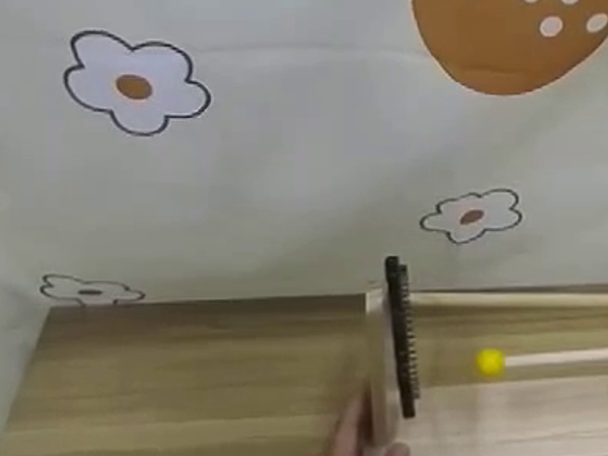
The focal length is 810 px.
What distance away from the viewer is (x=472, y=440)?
0.693 meters

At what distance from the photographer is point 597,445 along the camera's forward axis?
0.666m

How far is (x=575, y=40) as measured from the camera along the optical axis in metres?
0.474

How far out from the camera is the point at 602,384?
70.8 centimetres

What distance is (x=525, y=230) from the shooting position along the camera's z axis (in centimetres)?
70.7

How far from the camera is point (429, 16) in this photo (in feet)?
1.645

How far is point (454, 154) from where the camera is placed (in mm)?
604

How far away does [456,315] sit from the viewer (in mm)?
810

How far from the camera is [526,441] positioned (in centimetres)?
68.3
